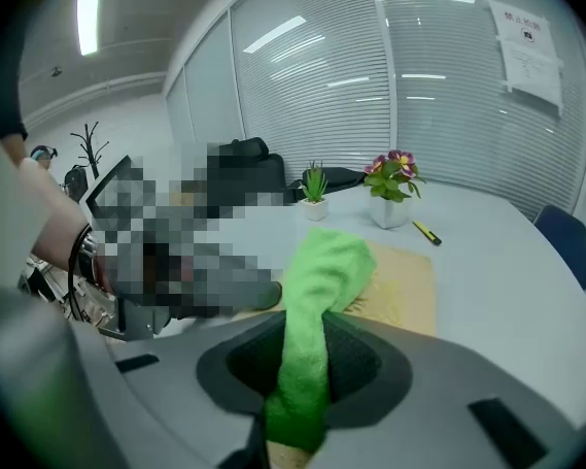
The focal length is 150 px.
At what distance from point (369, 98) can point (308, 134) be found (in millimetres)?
393

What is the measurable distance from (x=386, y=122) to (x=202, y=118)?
1.855 m

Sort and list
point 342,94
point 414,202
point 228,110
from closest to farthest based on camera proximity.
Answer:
point 414,202
point 342,94
point 228,110

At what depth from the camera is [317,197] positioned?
350 millimetres

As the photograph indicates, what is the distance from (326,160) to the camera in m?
0.844

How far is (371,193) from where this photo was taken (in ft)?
0.813

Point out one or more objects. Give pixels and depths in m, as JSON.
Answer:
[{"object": "green cloth", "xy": [322, 275], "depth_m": 0.109}]

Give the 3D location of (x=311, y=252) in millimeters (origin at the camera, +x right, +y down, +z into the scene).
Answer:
(15, 14, 122)

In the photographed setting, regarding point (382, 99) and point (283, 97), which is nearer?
point (382, 99)

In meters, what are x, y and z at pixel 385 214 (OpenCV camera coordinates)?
(0.176, -0.038, 0.265)

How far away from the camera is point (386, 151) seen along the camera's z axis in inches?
24.38

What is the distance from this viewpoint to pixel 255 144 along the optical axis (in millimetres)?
947

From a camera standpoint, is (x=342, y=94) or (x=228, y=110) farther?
(x=228, y=110)

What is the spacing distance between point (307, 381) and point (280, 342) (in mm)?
34

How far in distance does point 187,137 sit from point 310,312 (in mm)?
2682

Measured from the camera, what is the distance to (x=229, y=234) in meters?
0.374

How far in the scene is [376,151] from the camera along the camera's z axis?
652mm

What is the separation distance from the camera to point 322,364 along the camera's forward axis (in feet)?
0.274
